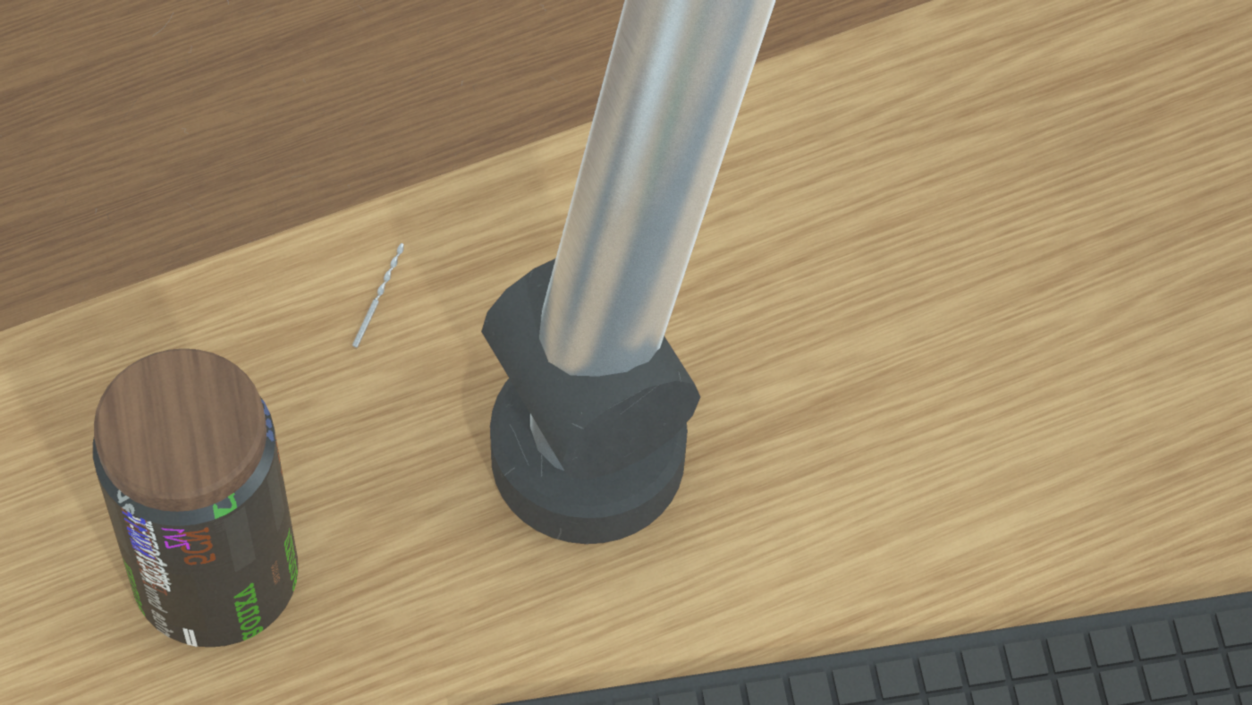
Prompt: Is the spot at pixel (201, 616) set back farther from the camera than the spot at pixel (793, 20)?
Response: nope

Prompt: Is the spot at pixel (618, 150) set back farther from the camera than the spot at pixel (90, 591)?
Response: nope

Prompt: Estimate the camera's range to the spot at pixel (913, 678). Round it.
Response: approx. 4 ft

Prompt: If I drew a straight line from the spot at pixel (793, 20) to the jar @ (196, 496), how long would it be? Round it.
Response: approx. 5 ft

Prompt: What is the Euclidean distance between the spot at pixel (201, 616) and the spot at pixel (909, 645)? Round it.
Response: approx. 1 ft

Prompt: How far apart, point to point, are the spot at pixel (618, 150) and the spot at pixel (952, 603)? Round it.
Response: approx. 1 ft

